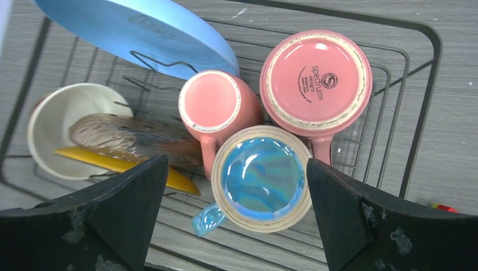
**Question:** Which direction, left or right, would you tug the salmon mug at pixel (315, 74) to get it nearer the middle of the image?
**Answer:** Left

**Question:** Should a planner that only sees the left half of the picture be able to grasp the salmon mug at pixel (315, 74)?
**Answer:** No

